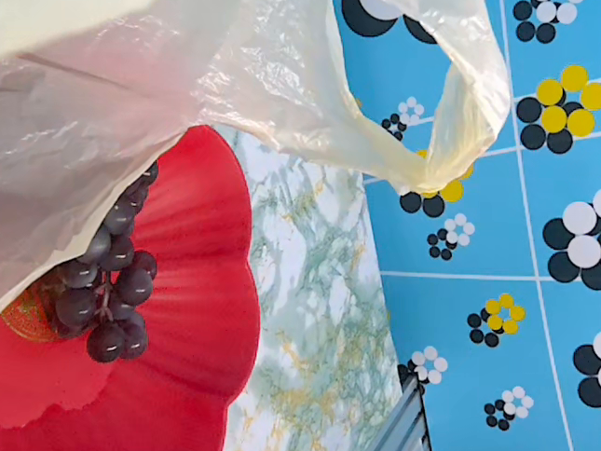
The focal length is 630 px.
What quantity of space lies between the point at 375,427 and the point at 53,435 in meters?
0.43

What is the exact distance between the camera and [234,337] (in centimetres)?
40.7

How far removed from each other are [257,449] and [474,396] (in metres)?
0.38

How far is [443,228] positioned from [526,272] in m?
0.11

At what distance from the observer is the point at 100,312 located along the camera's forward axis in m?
0.33

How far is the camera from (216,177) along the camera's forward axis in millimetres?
406

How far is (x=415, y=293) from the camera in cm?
78.9

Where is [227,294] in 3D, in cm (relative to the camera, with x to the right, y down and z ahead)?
(-4.4, 4.0, 41.0)

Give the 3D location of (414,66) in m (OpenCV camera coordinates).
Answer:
(0.140, -0.180, 0.736)

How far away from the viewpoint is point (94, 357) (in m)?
0.33

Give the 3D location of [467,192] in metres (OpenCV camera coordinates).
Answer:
(0.203, -0.039, 0.737)

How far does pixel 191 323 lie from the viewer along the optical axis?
40.1 cm

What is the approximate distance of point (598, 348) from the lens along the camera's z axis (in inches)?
27.64

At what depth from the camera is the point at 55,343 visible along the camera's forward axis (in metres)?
0.34

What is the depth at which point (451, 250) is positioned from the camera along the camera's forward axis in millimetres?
758
